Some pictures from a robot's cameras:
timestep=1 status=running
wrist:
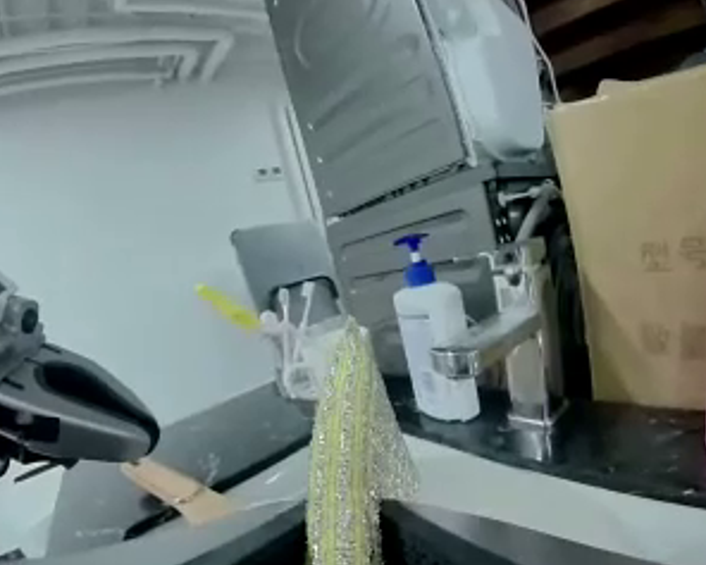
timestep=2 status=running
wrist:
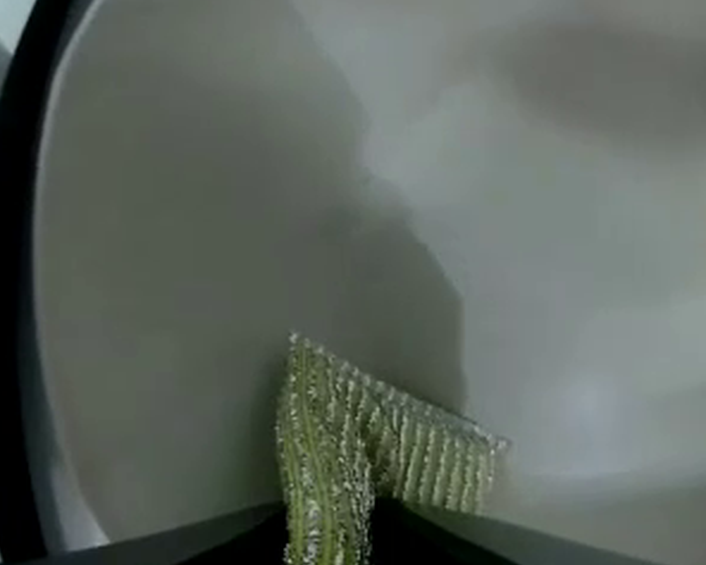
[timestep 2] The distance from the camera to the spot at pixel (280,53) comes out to 0.126 m.
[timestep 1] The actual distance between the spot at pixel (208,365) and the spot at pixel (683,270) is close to 2.240 m.
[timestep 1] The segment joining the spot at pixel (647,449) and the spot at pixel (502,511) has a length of 0.129 m.
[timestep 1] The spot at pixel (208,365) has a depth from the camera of 2.079 m.
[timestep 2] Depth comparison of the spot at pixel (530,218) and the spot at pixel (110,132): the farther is the spot at pixel (530,218).
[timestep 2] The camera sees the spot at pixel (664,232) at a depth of 0.111 m.
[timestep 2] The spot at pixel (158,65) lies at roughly 0.101 m from the camera.
